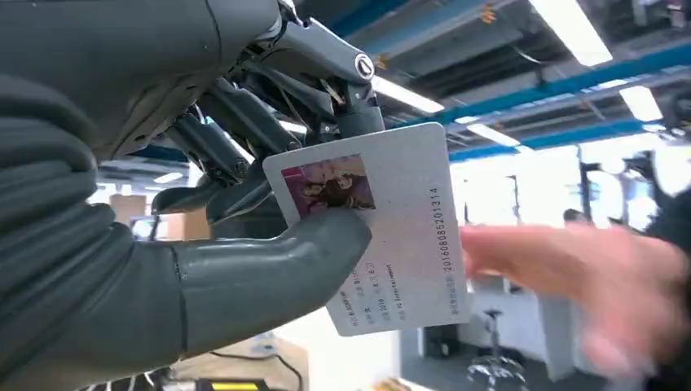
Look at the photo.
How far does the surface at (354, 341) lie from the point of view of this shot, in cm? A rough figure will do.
60

